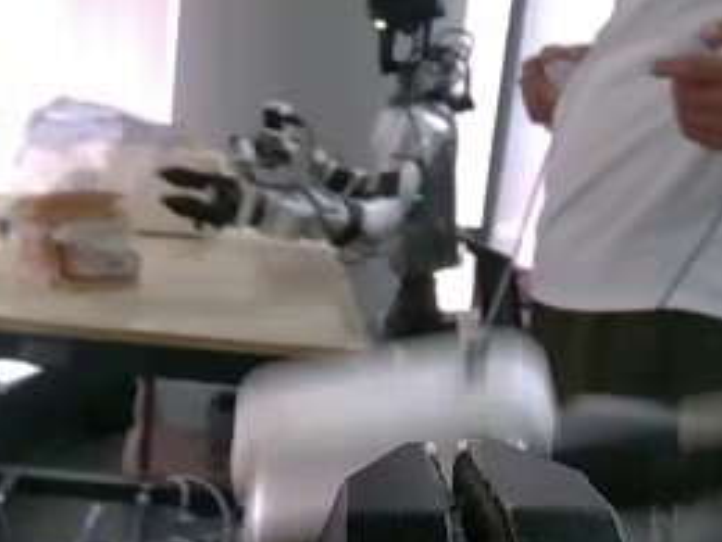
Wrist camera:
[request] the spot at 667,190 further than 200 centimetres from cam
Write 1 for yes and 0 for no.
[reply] 0
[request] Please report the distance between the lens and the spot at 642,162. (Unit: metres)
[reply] 1.09 metres
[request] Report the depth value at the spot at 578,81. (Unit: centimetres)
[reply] 116 centimetres
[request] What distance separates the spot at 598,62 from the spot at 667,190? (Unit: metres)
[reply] 0.16 metres
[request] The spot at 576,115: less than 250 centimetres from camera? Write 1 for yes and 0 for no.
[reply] 1
